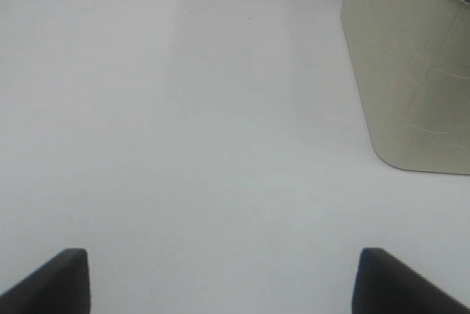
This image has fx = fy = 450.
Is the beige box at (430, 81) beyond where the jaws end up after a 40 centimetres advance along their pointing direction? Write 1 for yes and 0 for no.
0

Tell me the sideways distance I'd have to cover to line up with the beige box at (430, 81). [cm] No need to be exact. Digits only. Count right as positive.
18

